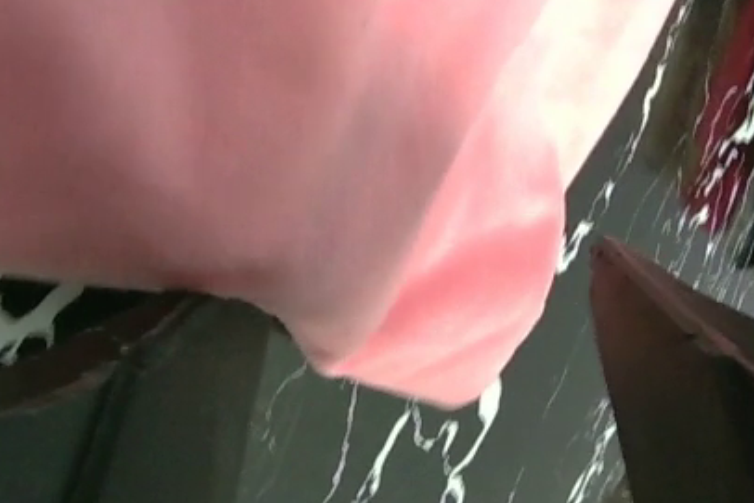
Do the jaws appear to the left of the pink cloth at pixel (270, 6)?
no
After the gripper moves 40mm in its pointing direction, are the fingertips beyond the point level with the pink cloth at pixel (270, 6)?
yes
